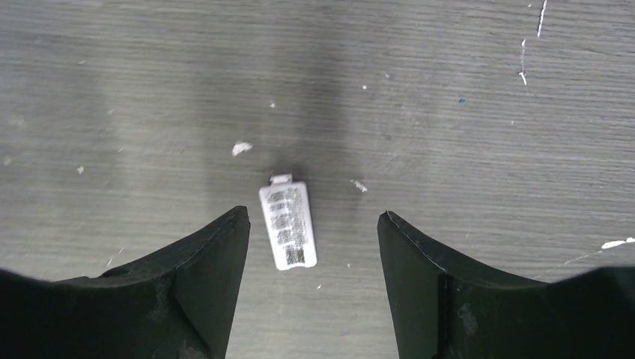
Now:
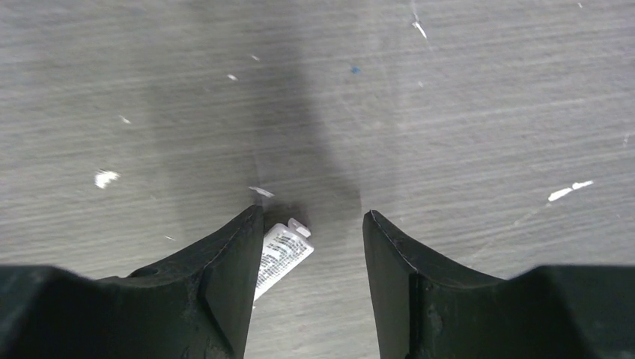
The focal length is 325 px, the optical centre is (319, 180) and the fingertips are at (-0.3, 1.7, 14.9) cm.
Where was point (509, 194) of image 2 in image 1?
[566, 234]
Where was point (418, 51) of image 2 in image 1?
[517, 95]
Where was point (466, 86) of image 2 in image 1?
[550, 131]
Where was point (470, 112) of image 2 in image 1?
[547, 154]
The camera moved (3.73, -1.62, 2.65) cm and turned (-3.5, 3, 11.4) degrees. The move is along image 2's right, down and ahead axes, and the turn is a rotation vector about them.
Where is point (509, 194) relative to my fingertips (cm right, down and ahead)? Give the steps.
Same point in image 1: (566, 234)
Lens distortion: small
Corrected for the turn = (566, 234) rotated by (3.5, -3, -11.4) degrees = (543, 166)
Disparity in x = 543 - 509 = 34 px
Pixels from centre = 543 - 319 = 224 px
Depth = (focal length · move right - pixels from centre · move ahead) / disparity = (325 · 3.73 - 224 · 2.65) / 34 = (1212.25 - 593.6) / 34 = 618.65 / 34 = 18.2 cm
Right of the camera = (x - centre x) · depth / focal length = (509 - 319) · 18.2 / 325 = 10.6 cm
Down from the camera = (y - centre y) · depth / focal length = (194 - 180) · 18.2 / 325 = 0.8 cm
From the fingertips = (right, down, depth) - fingertips = (10.6, 0.8, 18.2) - (-0.3, 1.7, 14.9) = (10.9, -0.9, 3.3) cm
Between the fingers? no
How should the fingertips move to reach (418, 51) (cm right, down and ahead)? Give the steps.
Same point in image 1: (517, 95)
Lens distortion: small
Corrected for the turn = (517, 95) rotated by (3.5, -3, -11.4) degrees = (476, 40)
Disparity in x = 476 - 418 = 58 px
Pixels from centre = 476 - 319 = 157 px
Depth = (focal length · move right - pixels from centre · move ahead) / disparity = (325 · 3.73 - 157 · 2.65) / 58 = (1212.25 - 416.05) / 58 = 796.2 / 58 = 13.7 cm
Right of the camera = (x - centre x) · depth / focal length = (418 - 319) · 13.7 / 325 = 4.2 cm
Down from the camera = (y - centre y) · depth / focal length = (51 - 180) · 13.7 / 325 = -5.4 cm
From the fingertips = (right, down, depth) - fingertips = (4.2, -5.4, 13.7) - (-0.3, 1.7, 14.9) = (4.5, -7.1, -1.2) cm
Between the fingers? no
